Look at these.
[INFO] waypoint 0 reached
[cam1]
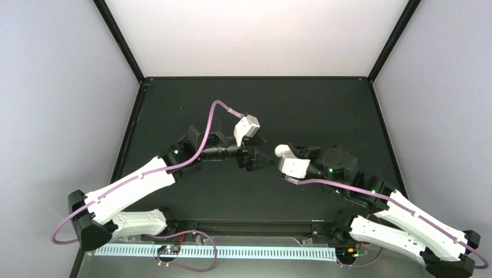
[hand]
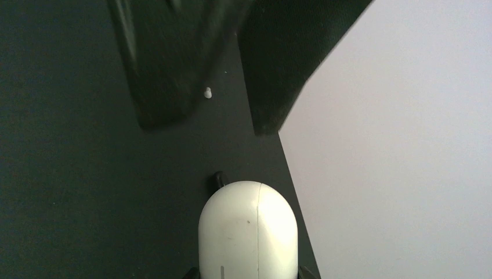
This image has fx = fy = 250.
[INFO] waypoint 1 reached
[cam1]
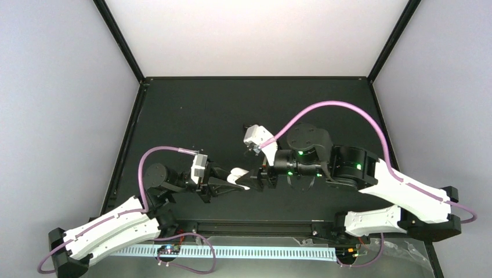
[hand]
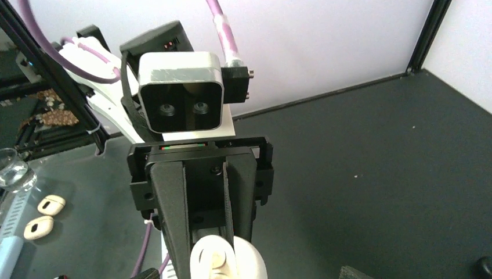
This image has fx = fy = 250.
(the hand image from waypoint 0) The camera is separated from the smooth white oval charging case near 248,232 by 92 mm.
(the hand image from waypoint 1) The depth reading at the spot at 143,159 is 165 mm.
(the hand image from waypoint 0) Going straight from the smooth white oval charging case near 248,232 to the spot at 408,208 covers 601 mm.
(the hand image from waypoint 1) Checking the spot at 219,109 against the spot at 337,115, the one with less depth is the spot at 219,109.
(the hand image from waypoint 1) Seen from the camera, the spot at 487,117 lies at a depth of 620 mm.
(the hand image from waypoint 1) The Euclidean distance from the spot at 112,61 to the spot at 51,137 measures 601 mm.
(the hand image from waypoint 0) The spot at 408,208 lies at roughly 554 mm from the camera.
